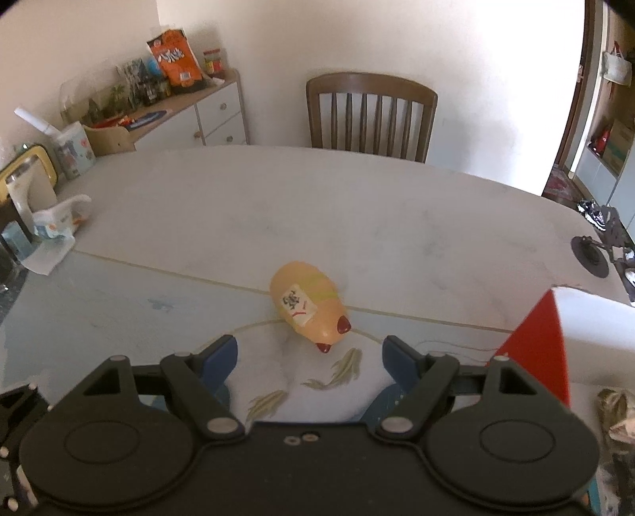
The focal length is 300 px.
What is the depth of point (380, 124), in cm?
96.8
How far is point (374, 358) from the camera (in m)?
0.231
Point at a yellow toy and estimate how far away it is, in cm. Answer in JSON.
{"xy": [305, 298], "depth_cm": 21.7}
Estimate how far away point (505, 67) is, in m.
0.658
